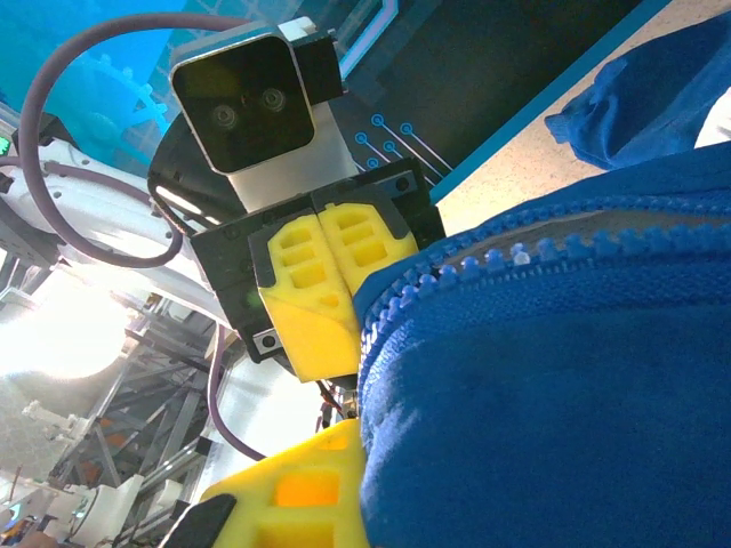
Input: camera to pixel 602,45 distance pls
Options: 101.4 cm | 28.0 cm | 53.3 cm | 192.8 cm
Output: 53.3 cm
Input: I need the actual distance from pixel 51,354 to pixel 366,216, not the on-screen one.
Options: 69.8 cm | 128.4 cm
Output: 69.8 cm
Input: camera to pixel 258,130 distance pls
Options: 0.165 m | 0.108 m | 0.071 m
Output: 0.165 m
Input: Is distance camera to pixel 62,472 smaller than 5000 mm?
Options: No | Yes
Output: Yes
